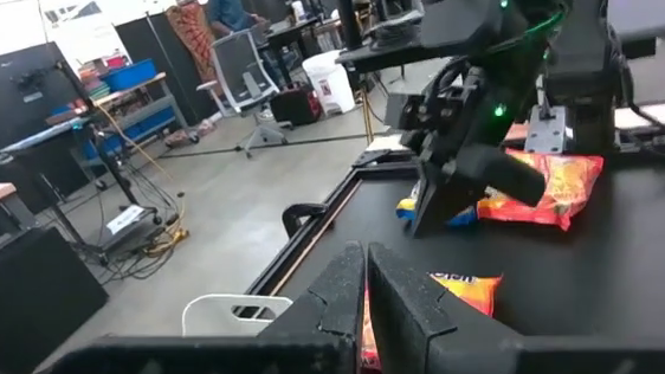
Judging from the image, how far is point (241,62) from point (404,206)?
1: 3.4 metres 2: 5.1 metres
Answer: 1
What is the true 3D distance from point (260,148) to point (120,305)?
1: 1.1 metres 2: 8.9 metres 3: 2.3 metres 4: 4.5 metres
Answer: 3
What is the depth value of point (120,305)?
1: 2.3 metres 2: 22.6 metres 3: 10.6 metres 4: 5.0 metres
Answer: 1
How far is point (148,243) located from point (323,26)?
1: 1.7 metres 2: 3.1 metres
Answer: 2
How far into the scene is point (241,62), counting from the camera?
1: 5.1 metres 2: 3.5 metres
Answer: 2
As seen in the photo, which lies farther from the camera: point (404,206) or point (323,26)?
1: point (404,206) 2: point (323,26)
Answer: 2
